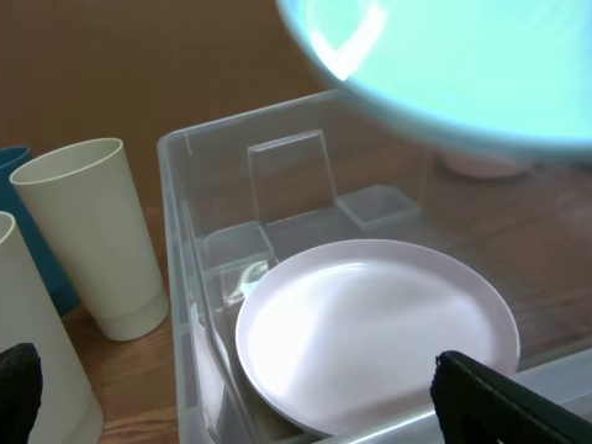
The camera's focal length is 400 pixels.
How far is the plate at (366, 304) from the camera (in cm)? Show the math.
Physical size ≈ 18.7 cm
Edges: (245, 372), (487, 283)
Apparent size = √((487 − 245)² + (372 − 283)²) = 258 px
Distance from the camera = focal length × physical size ÷ apparent size = 400 × 18.7 ÷ 258 = 29.0 cm
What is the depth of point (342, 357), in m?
0.28
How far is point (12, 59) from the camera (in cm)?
49.8
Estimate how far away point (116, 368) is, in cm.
33.8
